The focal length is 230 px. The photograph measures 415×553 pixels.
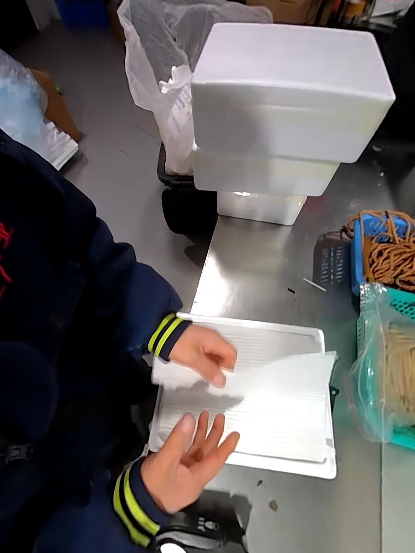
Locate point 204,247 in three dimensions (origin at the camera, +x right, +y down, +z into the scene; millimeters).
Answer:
(-11, -194, 1439)

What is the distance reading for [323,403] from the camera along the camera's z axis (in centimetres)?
36.4

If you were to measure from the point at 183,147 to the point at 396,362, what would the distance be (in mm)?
1021

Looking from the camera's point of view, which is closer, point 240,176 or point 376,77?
point 376,77

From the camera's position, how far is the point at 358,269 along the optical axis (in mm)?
524

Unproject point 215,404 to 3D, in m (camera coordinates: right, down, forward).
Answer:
(0.014, 0.211, 0.393)

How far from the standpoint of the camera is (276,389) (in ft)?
1.261

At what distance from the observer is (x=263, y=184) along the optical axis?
0.495 m

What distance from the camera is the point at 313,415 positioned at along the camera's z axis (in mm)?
368

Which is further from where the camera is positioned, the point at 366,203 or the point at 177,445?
the point at 366,203

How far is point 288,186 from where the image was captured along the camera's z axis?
1.588ft

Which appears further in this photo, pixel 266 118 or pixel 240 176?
pixel 240 176

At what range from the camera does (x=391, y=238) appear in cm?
56.9

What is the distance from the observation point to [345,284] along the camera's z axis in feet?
1.883

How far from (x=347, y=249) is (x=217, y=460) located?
0.577 metres

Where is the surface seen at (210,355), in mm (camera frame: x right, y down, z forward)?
(6, 108, 323)

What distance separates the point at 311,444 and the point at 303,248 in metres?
0.439

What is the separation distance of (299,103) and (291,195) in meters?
0.231

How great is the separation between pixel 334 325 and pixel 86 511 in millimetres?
530

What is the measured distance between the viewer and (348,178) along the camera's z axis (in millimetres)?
725

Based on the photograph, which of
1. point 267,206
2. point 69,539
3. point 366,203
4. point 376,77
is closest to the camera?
point 69,539

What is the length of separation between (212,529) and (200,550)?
0.095 feet

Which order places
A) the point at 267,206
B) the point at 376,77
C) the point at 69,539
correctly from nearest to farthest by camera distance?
the point at 69,539, the point at 376,77, the point at 267,206
